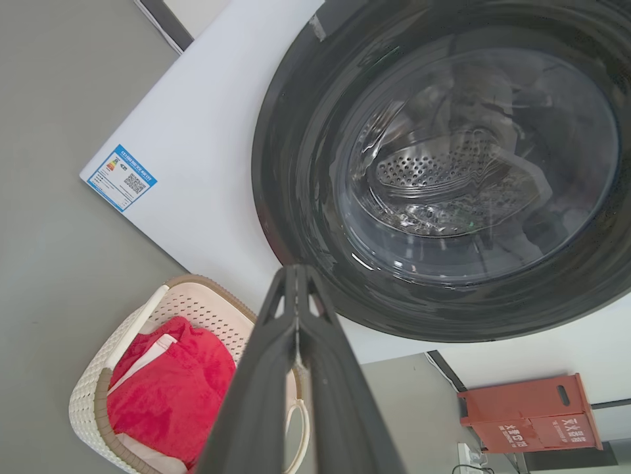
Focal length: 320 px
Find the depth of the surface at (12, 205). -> 388 mm.
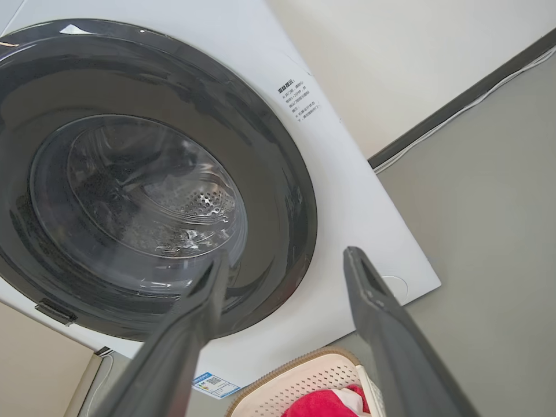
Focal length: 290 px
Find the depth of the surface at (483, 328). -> 439 mm.
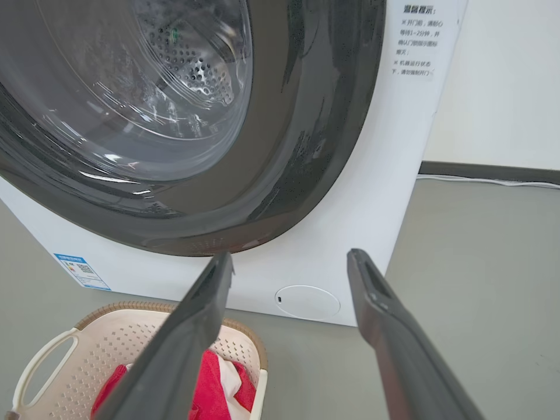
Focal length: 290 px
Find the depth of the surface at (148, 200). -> 347 mm.
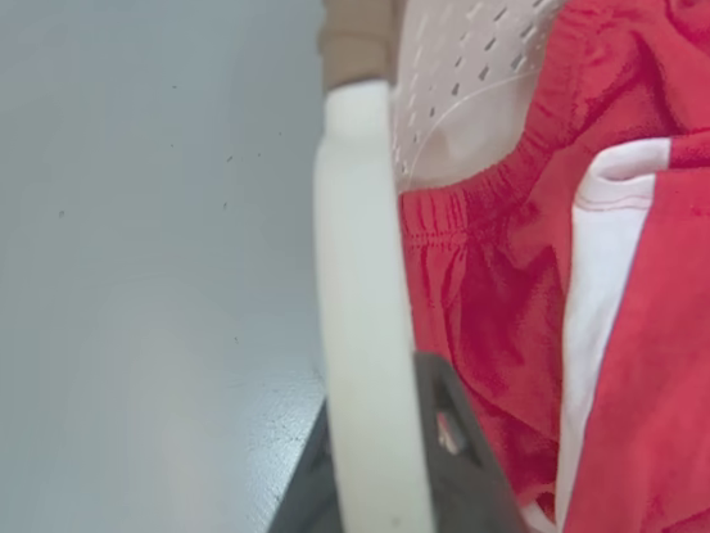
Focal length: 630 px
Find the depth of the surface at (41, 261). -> 233 mm.
